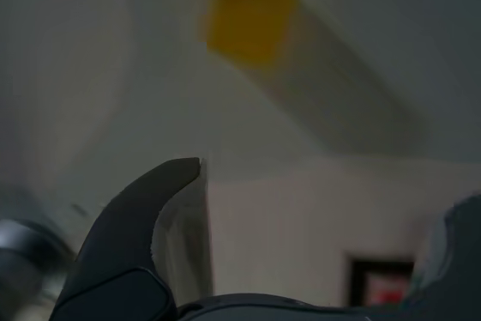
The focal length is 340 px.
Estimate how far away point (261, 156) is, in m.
0.246
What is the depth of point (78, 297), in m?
0.069
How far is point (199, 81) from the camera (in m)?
0.237
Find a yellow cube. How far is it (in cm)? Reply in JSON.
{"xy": [248, 22], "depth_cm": 21.3}
